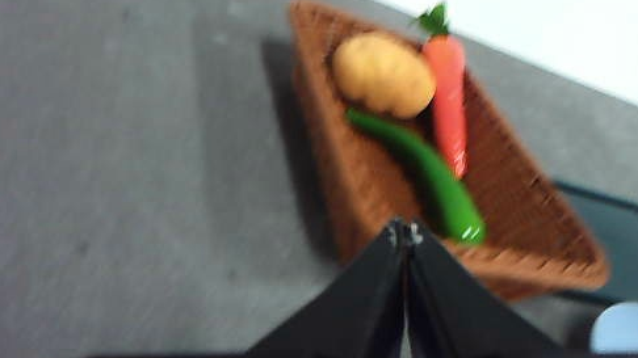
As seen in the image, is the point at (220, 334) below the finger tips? Yes.
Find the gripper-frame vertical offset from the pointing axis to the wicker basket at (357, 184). The TCP, moving up or down in the gripper's frame to center on the wicker basket at (357, 184), needs to go 7.5 cm down.
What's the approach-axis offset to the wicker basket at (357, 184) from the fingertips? About 17.5 cm along the axis.
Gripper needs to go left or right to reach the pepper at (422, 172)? It's right for the pepper at (422, 172).
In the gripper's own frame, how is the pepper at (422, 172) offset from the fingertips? The hand-frame displacement from the fingertips to the pepper at (422, 172) is 1.3 cm right, 12.0 cm down and 28.4 cm forward.
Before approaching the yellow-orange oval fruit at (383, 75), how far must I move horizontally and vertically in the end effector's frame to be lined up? It's 1.7 cm left and 6.7 cm down in the gripper's frame.
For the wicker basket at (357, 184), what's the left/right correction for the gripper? It's 2.6 cm left.
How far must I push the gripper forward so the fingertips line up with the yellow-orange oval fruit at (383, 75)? I'd say 35.8 cm.
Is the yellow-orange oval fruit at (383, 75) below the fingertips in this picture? No.
